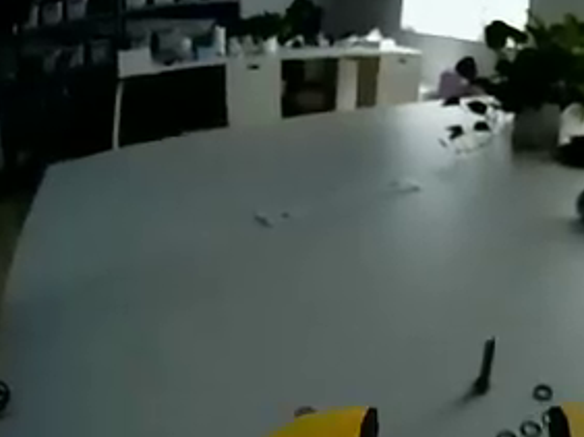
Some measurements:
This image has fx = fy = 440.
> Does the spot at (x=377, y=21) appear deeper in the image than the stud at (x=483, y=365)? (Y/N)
Y
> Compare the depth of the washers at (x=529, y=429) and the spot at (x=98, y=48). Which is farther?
spot at (x=98, y=48)
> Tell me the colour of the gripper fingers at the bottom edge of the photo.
The gripper fingers are yellow with dark tips.
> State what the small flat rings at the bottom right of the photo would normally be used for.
They look like washers, which are used to spread the load under a bolt head or nut.
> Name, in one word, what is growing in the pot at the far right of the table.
Plant
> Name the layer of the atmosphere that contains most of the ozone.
The stratosphere
